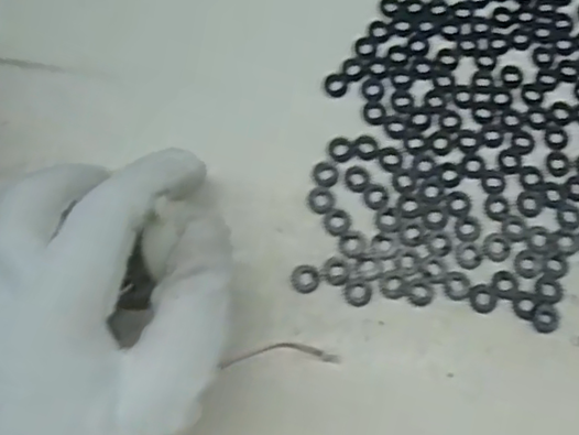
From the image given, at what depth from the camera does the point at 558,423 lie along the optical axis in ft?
0.807

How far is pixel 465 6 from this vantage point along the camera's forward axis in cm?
29.1

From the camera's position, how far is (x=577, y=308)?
256mm

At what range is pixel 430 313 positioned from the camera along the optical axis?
257mm

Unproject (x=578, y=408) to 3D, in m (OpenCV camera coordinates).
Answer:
(0.101, 0.066, 0.246)

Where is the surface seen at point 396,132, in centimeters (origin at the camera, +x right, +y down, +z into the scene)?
(4.3, -3.4, 27.7)

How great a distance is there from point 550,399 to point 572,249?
2.18 inches

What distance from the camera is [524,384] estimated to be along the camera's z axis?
0.250 m

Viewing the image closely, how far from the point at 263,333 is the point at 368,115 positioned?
0.094 meters

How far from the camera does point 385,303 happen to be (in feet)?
0.852

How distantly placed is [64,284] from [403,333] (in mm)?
117

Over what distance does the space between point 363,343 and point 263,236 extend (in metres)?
0.054

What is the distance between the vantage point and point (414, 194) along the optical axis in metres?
0.270

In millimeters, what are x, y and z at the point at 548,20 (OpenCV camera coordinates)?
(111, -84, 288)

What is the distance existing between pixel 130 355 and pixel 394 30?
0.166 m

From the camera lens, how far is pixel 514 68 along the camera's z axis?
0.926 feet

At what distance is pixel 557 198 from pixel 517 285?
0.126 ft

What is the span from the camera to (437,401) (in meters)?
0.249
